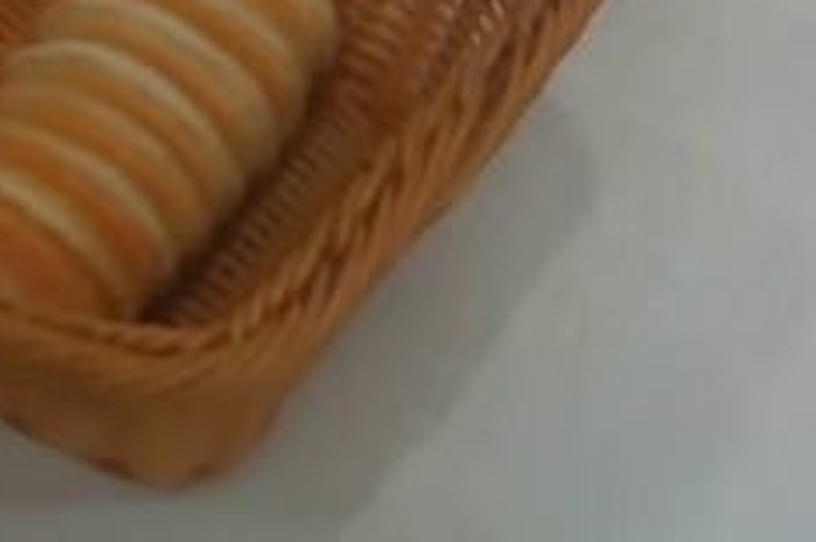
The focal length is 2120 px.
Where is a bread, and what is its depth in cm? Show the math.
Pixel: (162, 82)
Edge pixels: (37, 29), (244, 190)
Apparent size = √((244 - 37)² + (190 - 29)²) = 262 px
True size ≈ 6.1 cm
Depth = focal length · true size / apparent size = 2120 · 6.1 / 262 = 49.4 cm
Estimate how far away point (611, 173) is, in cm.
55.3
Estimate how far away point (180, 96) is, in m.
0.49
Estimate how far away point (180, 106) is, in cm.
48.9
